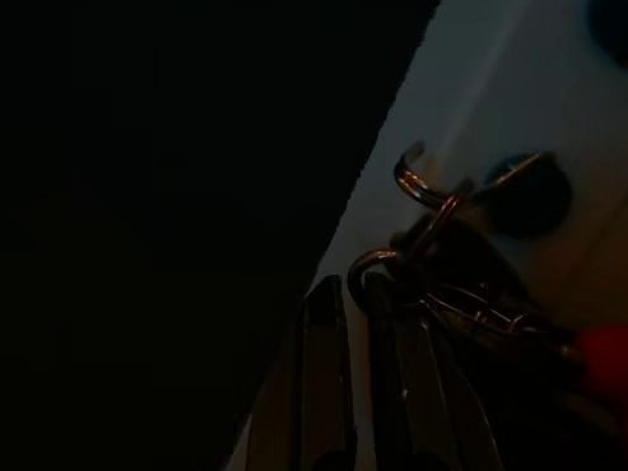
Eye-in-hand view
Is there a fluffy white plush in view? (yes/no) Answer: no
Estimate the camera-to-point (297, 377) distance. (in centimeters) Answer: 7.8 cm
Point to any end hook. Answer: (418, 185)
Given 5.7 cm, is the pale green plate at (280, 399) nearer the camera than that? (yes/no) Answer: can't see any pale green plate
